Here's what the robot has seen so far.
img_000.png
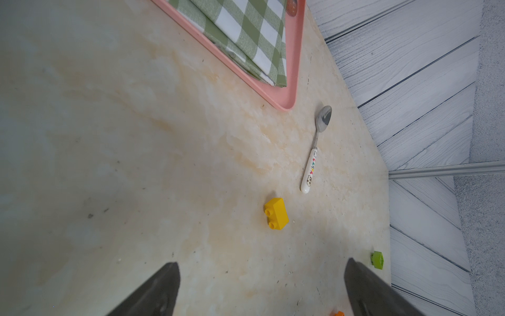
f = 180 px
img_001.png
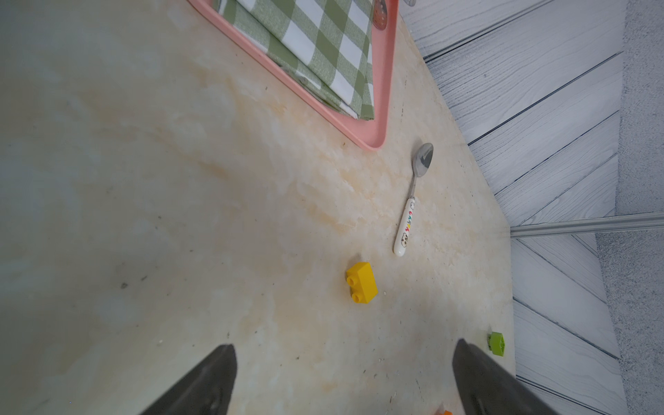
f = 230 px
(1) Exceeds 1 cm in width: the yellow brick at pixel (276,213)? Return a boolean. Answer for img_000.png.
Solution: True
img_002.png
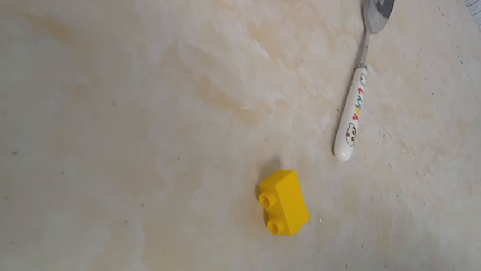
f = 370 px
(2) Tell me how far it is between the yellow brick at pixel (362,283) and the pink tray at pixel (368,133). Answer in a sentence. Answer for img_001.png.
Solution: The distance from the yellow brick at pixel (362,283) to the pink tray at pixel (368,133) is 16.0 cm.
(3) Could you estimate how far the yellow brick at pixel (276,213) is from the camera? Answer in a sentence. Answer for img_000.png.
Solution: The distance between the lens and the yellow brick at pixel (276,213) is 21.3 cm.
